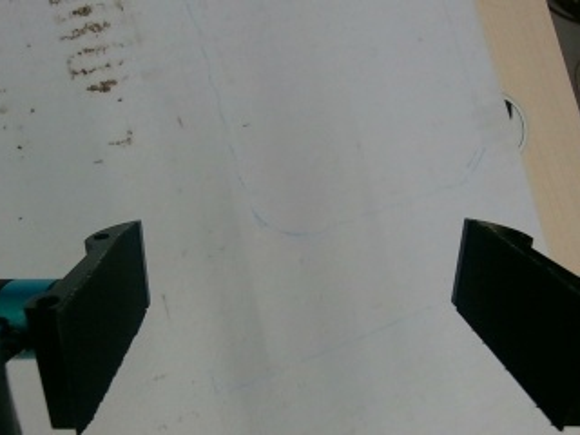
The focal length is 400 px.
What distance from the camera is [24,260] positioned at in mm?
200

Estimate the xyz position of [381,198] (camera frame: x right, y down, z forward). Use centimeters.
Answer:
(5.9, -1.2, 26.4)

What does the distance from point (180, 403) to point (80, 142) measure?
0.519 ft

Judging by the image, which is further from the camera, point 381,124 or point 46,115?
point 381,124

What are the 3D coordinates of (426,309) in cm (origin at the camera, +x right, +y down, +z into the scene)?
(9.0, 6.1, 26.8)

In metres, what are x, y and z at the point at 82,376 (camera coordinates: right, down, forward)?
(-0.037, 0.028, 0.067)

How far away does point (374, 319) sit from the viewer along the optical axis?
25.7 cm

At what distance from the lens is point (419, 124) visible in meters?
0.276

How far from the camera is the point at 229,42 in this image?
0.241 meters

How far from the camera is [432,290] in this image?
270 millimetres

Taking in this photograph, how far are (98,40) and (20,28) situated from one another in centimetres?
4.1

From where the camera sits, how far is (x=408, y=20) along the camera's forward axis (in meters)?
0.279

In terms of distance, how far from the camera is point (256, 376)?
0.232 metres

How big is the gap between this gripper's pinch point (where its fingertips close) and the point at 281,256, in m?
0.130

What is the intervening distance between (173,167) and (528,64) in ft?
0.986

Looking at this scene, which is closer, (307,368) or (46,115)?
(46,115)

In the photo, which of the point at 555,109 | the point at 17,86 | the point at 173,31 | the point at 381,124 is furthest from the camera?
the point at 555,109

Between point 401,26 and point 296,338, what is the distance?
0.221m

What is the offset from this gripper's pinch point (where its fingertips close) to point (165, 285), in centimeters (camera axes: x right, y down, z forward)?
(-7.1, 3.2, 10.8)

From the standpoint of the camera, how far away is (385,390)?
0.838 feet

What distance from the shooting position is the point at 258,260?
0.237 meters

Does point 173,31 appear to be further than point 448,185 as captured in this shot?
No

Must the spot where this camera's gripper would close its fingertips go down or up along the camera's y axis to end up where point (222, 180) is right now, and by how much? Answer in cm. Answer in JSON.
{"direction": "up", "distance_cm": 2.9}

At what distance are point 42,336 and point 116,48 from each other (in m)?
0.208

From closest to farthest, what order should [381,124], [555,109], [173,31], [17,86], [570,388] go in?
[570,388] → [17,86] → [173,31] → [381,124] → [555,109]

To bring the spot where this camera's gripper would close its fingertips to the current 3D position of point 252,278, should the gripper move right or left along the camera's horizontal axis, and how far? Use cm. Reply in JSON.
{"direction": "left", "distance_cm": 2.2}

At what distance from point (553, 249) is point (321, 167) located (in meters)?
0.213
